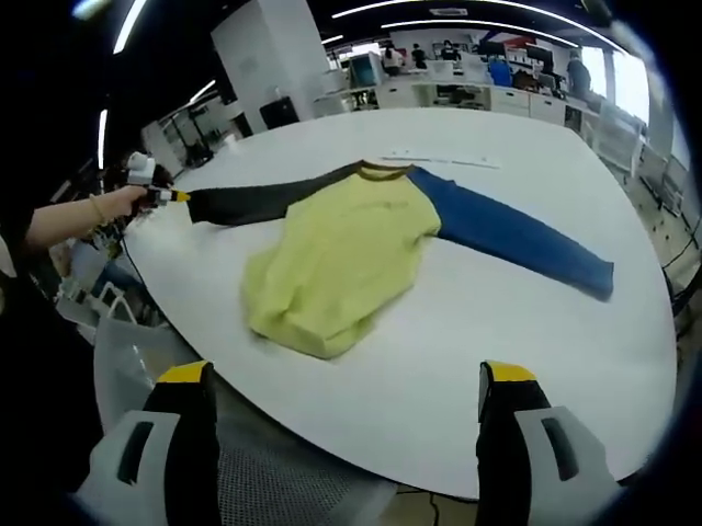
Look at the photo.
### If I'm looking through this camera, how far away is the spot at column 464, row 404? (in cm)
17.1 cm

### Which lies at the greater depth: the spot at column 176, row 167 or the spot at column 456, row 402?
The spot at column 176, row 167

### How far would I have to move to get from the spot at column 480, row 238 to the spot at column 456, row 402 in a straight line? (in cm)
22.3 cm

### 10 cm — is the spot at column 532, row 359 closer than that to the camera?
No

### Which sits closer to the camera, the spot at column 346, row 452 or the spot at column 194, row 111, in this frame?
The spot at column 346, row 452

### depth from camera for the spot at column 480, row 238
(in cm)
29.1 cm

